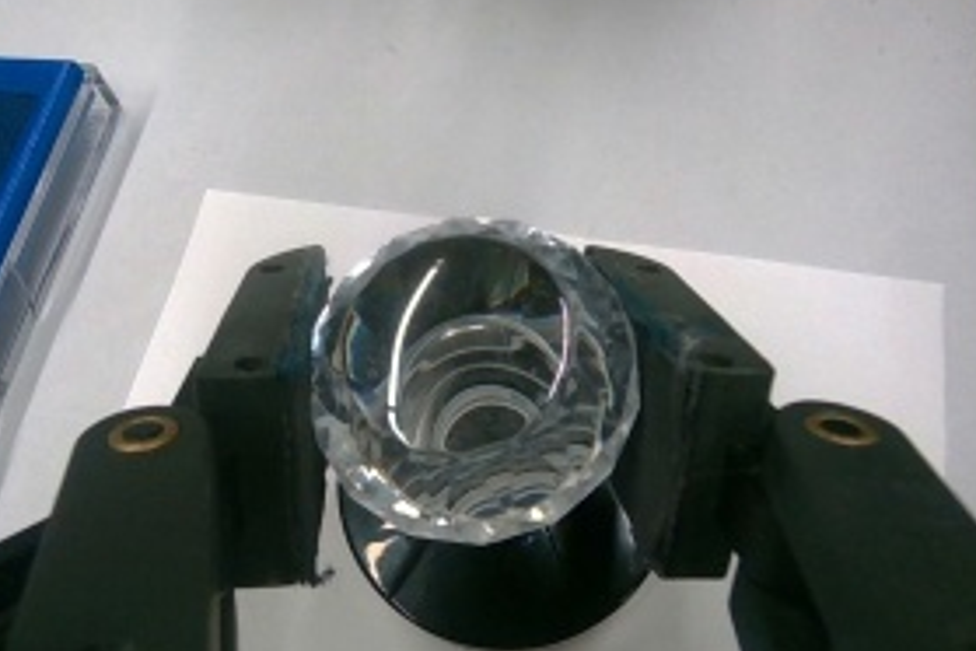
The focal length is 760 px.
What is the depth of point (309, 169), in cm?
16.7
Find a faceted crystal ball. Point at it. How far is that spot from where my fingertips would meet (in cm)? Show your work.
Where the fingertips would meet: pixel (450, 331), depth ≈ 10.8 cm
Faceted crystal ball: pixel (474, 362), depth ≈ 8.7 cm
Forward = object depth − fingertip depth = 8.7 − 10.8 = -2.1 cm
Right of the fingertips ≈ 0.2 cm
Down from the fingertips ≈ 0.4 cm
Distance = √(forward² + right² + down²) = √((-2.1)² + 0.2² + 0.4²) = 2.1 cm
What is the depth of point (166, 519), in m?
0.07
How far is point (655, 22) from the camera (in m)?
0.17
